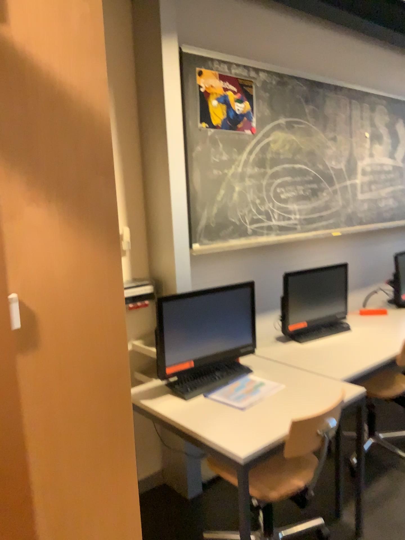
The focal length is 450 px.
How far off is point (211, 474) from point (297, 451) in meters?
1.00

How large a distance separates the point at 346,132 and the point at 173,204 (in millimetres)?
1646

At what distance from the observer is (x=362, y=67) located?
3.77 metres

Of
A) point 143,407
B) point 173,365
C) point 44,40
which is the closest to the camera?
point 44,40

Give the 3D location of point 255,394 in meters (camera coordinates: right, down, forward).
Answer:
(0.23, 0.57, 1.98)

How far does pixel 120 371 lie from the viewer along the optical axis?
1.26m

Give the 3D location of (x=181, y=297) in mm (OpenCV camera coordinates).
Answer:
(-96, 159, 2156)

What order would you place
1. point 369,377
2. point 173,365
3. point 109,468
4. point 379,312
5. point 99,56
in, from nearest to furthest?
point 99,56 → point 109,468 → point 173,365 → point 369,377 → point 379,312

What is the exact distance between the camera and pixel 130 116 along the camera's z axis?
229 centimetres

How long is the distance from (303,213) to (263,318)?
30.5 inches

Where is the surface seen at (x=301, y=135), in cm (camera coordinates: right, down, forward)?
(65, -84, 294)

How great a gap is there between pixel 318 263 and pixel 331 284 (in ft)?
1.95

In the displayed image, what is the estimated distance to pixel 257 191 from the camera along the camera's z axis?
8.89 feet

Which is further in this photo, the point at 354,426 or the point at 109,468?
the point at 354,426

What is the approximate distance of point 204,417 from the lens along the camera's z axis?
1837 millimetres

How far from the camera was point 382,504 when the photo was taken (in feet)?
7.63

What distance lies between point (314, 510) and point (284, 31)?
2.99 m

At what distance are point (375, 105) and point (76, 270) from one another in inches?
124

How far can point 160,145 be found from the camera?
2.31 metres

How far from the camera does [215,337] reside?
2.26 meters

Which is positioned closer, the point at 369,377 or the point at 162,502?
the point at 162,502

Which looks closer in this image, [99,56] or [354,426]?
[99,56]

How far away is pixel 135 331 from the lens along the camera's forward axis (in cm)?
254
